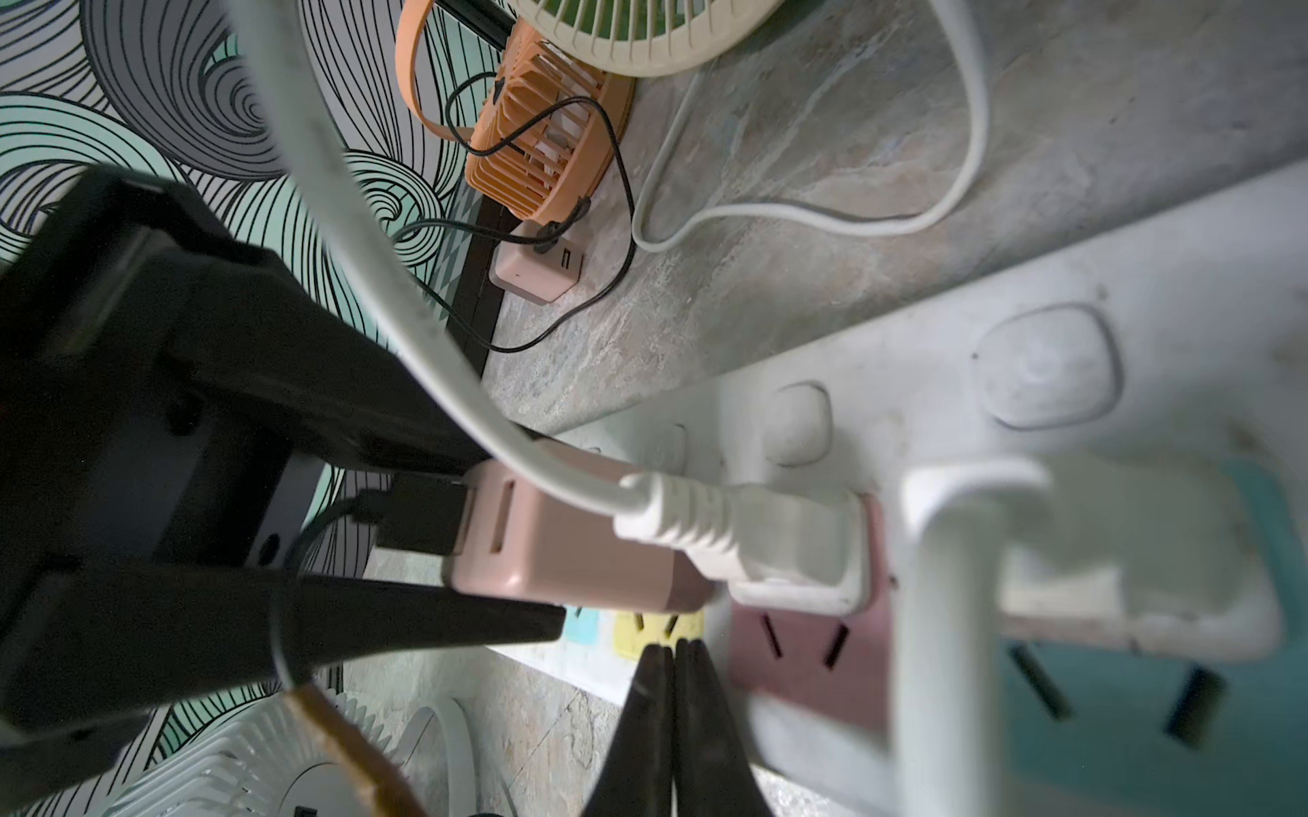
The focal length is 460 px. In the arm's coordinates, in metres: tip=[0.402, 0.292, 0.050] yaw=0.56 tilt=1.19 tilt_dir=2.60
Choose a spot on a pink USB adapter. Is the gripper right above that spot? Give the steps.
Pink USB adapter: pixel (566, 545)
Going straight down, the gripper lands at: (712, 665)
Offset right in the picture ≈ 0.005 m (measured in the arm's xy plane; from this camera angle, the point appears left of the landing spot)
Offset up in the picture ≈ 0.017 m
Picture right, in the arm's axes = (cos(yaw), sin(yaw)) = (cos(0.56), sin(0.56)) = (0.847, 0.531)
Picture up, in the arm's axes = (-sin(yaw), cos(yaw)) = (-0.531, 0.847)
Move = offset right · picture right + offset up · picture up = 0.005 · (0.847, 0.531) + 0.017 · (-0.531, 0.847) = (-0.005, 0.017) m
New position = tip + move = (0.402, 0.292) + (-0.005, 0.017) = (0.397, 0.309) m
Length of the move = √((-0.005)² + 0.017²) = 0.018 m
Lined up (within 0.02 m)? 0.018 < 0.02, so yes
